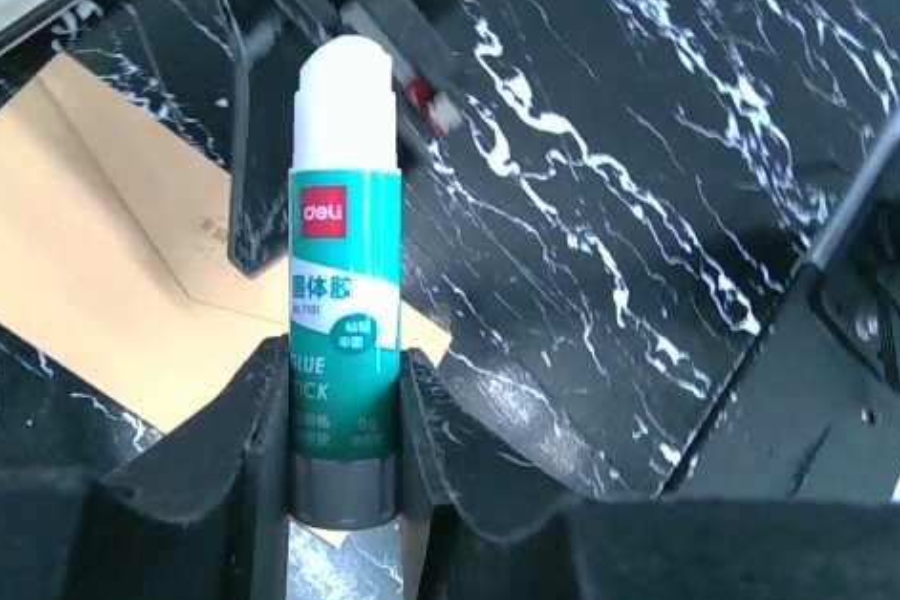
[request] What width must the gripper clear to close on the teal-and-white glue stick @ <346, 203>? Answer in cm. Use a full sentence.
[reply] From the image, the width of the teal-and-white glue stick @ <346, 203> is estimated at 2 cm.
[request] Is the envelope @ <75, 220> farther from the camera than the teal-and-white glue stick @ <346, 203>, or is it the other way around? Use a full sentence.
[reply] Between the envelope @ <75, 220> and the teal-and-white glue stick @ <346, 203>, the object deeper in the scene is the envelope.
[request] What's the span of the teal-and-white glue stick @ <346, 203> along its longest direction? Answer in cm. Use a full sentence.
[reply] The true length of the teal-and-white glue stick @ <346, 203>, not its pixel size, is 8 cm.
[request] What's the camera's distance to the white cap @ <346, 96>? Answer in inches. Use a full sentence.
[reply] The white cap @ <346, 96> appears at a camera distance of 5 in.
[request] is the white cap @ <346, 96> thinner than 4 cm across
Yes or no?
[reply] Yes.
